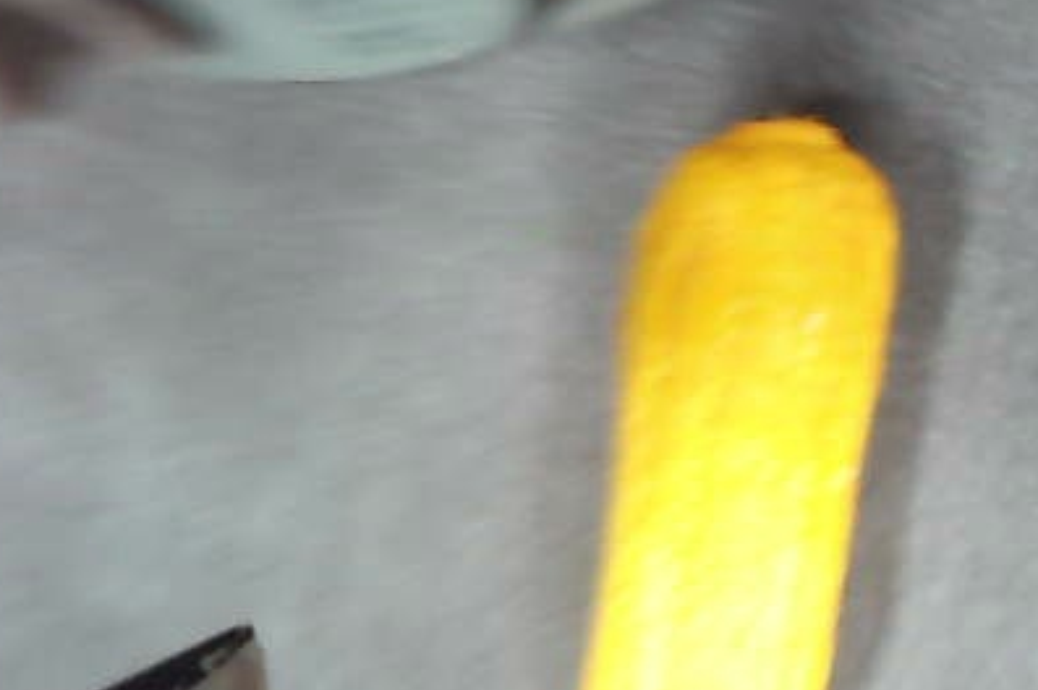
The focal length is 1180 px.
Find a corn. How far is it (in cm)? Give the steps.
Pixel: (736, 544)
Opposite edges: (605, 526), (849, 560)
Size in pixels = sqrt((849 - 605)^2 + (560 - 526)^2) = 246 px
True size: about 3.8 cm
Distance from the camera = focal length * true size / size in pixels = 1180 * 3.8 / 246 = 18.2 cm
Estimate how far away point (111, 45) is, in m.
0.139
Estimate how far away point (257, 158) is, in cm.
22.3
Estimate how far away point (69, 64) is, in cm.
14.0
